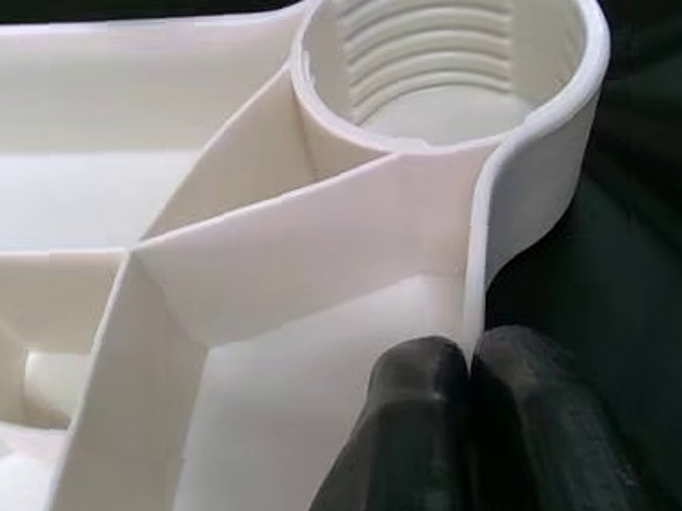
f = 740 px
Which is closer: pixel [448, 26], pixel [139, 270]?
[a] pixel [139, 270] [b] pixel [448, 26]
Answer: [a]
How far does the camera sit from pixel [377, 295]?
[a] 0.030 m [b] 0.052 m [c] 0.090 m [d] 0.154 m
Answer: [d]
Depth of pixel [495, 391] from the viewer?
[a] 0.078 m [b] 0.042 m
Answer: [a]
